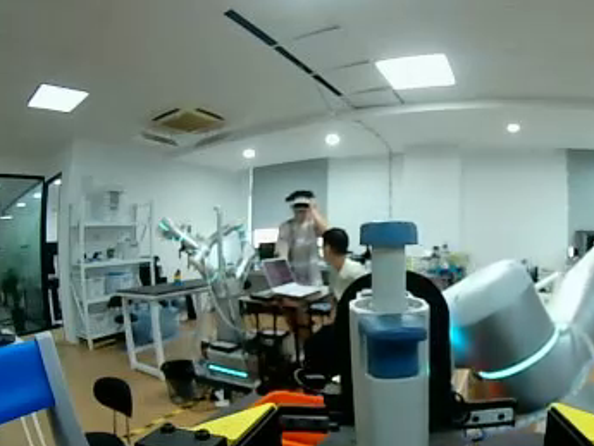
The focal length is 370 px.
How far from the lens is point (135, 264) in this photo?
4.82 metres

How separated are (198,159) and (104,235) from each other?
1953 millimetres

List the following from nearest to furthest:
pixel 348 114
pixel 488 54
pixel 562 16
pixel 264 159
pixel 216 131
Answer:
pixel 562 16, pixel 488 54, pixel 348 114, pixel 216 131, pixel 264 159

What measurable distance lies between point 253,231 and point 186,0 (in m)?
4.93

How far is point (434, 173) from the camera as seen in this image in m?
4.98

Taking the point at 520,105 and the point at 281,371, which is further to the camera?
the point at 520,105

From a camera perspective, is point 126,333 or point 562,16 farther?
point 126,333

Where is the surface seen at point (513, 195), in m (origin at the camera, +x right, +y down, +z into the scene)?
(3.004, -0.468, 4.500)

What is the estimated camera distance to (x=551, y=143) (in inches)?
160.84

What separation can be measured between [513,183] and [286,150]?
11.159 feet

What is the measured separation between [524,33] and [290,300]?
2.55m

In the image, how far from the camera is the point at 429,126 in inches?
162.39

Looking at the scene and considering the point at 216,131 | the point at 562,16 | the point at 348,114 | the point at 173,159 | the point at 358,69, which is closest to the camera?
the point at 562,16

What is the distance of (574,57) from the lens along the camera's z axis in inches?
82.31

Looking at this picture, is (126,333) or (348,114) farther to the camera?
(348,114)

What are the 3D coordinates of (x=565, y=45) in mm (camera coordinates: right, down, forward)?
(1854, -1465, 1983)

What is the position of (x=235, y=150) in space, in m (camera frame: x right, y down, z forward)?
(-0.961, -1.073, 5.367)

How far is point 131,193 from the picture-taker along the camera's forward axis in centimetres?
485.9

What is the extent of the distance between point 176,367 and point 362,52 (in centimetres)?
280.2

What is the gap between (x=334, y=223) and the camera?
589.4 centimetres

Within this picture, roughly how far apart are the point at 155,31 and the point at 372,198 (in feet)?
13.71

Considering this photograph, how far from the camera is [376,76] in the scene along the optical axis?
3151 millimetres

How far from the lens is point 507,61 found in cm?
246.6
